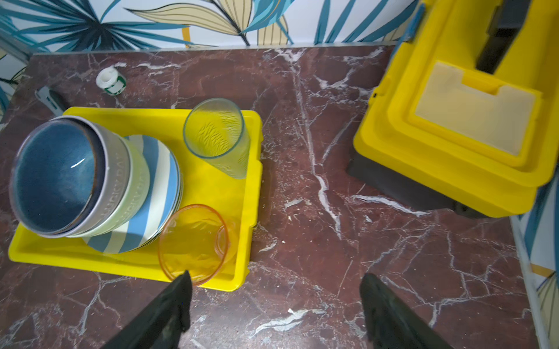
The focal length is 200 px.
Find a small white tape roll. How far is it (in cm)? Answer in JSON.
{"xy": [110, 80], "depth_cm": 46.1}
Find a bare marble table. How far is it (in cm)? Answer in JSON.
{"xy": [332, 241], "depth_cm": 34.2}
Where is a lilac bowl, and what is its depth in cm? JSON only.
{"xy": [113, 178], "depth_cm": 26.1}
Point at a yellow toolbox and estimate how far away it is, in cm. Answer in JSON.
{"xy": [453, 151], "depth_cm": 18.5}
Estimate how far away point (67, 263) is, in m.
0.28
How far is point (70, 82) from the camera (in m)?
0.51
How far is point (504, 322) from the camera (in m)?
0.29
